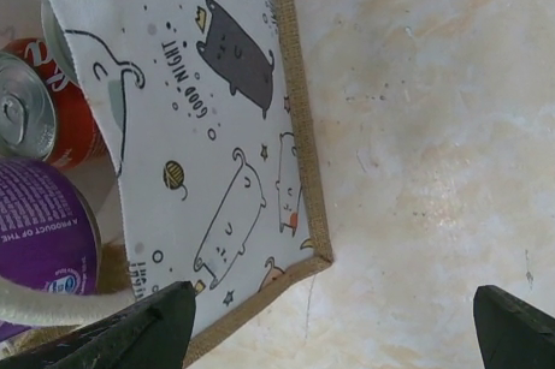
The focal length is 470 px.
The forward distance from the fingertips along the tool axis to the red can seen at (31, 114) is 10 cm.
Along where the gripper points, the separation between its tips and the purple Fanta can seen at (31, 218) is 4 cm.
With respect to the fingers, the purple Fanta can seen at (31, 218) is located on the left.
To reach the red can seen at (31, 114), the hand has to go left.
